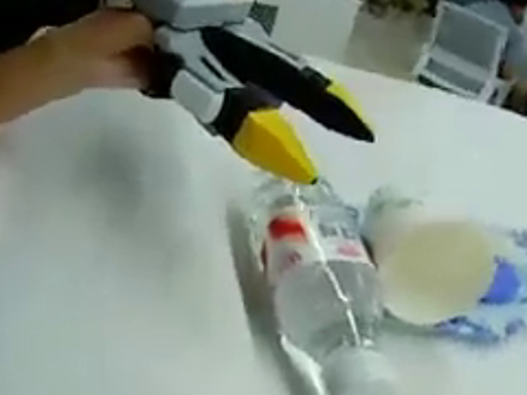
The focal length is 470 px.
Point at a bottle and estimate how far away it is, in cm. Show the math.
Pixel: (321, 273)
Opposite edges: (275, 304), (376, 276)
Apparent size = sqrt((376 - 275)^2 + (304 - 276)^2) = 105 px
True size ≈ 5.8 cm
Distance = focal length * true size / apparent size = 470 * 5.8 / 105 = 26.0 cm
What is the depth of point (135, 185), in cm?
36.5
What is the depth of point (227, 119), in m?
0.27
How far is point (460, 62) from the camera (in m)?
2.33
